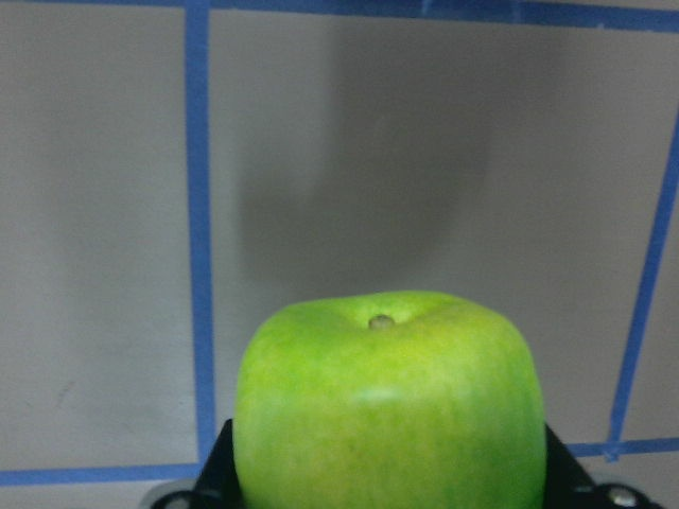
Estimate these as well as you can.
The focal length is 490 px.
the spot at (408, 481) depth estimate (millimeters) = 112
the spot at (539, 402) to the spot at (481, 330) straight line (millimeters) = 30
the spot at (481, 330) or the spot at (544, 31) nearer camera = spot at (481, 330)
